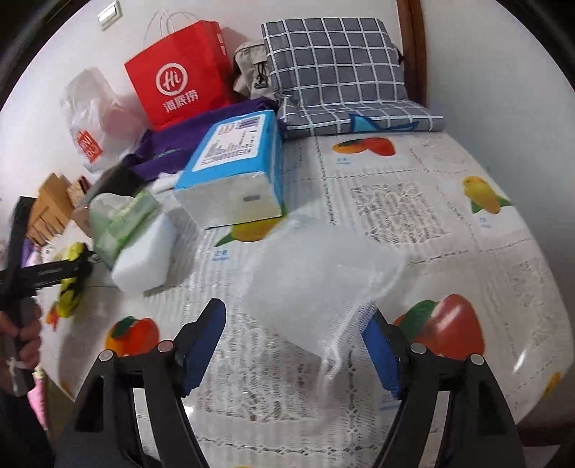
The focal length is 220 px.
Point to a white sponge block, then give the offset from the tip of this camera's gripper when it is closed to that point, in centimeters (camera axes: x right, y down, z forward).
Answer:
(144, 256), offset (-12.9, -2.7, 3.3)

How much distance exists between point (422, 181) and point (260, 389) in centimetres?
24.3

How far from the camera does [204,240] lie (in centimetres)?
20.5

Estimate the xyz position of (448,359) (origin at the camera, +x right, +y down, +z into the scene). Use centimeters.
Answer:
(6.1, 4.5, 6.2)

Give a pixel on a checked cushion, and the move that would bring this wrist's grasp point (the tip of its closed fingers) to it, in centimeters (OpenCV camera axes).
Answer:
[341, 72], offset (9.5, -36.9, 19.7)

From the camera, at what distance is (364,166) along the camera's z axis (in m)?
0.234

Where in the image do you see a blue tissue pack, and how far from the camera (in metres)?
(234, 169), 0.171 metres

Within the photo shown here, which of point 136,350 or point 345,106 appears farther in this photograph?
point 345,106

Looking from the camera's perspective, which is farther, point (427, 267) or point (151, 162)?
point (151, 162)

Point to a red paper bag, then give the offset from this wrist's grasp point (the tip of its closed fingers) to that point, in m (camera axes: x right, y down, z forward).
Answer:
(180, 72), offset (-0.255, -0.427, 0.213)

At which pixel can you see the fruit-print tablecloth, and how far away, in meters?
(431, 202), 0.184 meters

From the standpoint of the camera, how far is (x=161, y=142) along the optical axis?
446 mm

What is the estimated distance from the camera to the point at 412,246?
15.8 cm

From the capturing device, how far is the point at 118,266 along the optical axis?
0.514 feet

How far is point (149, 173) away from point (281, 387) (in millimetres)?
380

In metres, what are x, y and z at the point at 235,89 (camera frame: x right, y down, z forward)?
(-0.130, -0.360, 0.412)

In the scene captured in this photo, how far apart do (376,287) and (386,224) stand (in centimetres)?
6.5

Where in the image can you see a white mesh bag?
[316, 284]

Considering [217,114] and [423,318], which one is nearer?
[423,318]

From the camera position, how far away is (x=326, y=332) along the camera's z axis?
125mm

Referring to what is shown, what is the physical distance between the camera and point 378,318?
0.094m

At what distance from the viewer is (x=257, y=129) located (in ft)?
0.702

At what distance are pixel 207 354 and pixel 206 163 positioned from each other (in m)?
0.168
